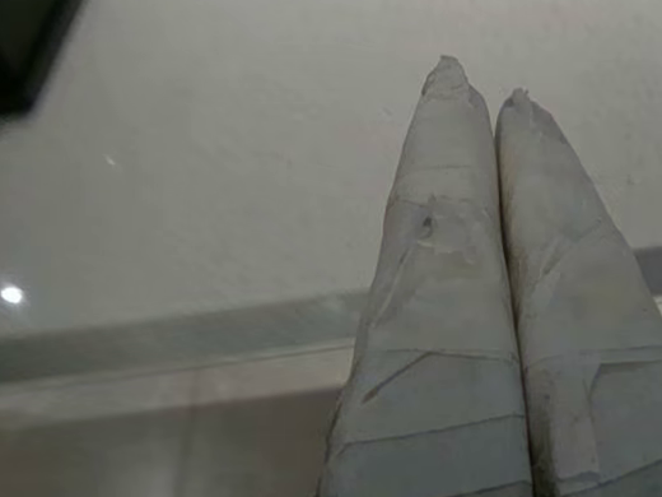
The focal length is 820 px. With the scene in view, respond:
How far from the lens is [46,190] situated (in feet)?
1.641

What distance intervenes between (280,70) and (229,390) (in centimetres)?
96.9

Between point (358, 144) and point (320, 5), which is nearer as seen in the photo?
point (358, 144)

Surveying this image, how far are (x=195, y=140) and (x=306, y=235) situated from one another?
4.45 inches

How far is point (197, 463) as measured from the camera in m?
1.348

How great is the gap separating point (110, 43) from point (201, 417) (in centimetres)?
91.0

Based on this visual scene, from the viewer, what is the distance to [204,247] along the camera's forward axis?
43.9cm

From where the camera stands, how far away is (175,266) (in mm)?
435

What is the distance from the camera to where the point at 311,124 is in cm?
49.0

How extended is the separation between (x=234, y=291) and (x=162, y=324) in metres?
0.038

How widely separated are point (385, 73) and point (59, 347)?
24.1cm

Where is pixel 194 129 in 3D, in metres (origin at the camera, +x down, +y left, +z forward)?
(-0.072, 0.081, 0.509)

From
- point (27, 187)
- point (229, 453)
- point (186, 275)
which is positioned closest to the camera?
point (186, 275)

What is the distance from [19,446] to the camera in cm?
144.9

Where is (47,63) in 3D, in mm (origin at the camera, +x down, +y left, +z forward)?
(-126, 189, 573)

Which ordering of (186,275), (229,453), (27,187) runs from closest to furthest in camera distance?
(186,275) → (27,187) → (229,453)

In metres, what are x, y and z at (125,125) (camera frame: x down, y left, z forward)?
(-0.077, 0.125, 0.525)

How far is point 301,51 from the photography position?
0.541 meters

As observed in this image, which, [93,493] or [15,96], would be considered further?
[93,493]

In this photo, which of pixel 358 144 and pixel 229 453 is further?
pixel 229 453

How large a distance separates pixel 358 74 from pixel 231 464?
3.107 ft

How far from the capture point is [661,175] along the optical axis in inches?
15.92

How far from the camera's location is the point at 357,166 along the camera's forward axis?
45.7 cm
